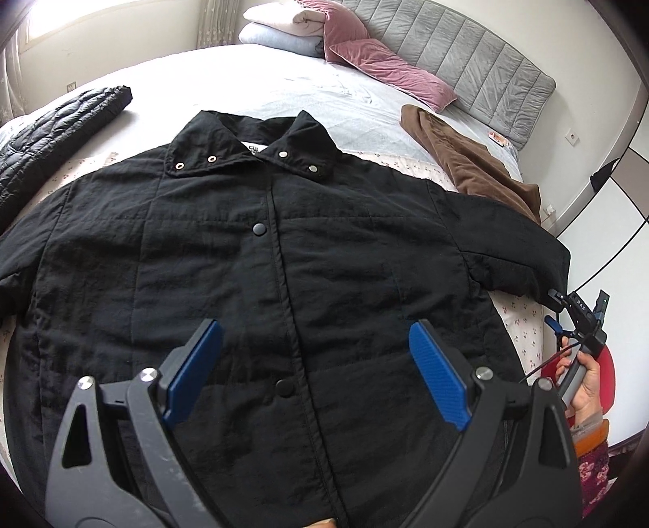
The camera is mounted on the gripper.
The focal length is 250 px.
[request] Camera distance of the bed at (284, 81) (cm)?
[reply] ~65.0 centimetres.
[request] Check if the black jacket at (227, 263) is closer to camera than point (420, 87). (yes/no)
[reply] Yes.
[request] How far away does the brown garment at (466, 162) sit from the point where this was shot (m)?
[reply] ~0.460 metres.
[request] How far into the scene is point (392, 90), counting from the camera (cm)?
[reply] ~89.2 centimetres.
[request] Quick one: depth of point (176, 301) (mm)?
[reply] ~197 millimetres.
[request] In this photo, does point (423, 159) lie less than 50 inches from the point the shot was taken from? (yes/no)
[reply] Yes.
